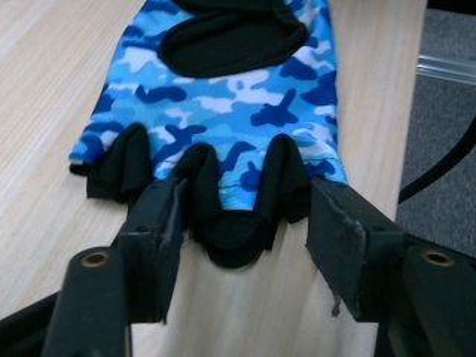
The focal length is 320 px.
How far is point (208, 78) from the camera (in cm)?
13.9
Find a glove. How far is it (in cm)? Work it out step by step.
Location: (214, 115)
Edges: (82, 133), (335, 133)
Span in pixels = 335 - 82 = 253 px
True span ≈ 9.7 cm
Depth = focal length × true span / span in pixels = 320 × 9.7 / 253 = 12.3 cm
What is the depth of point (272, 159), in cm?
10.2
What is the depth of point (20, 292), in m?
0.11
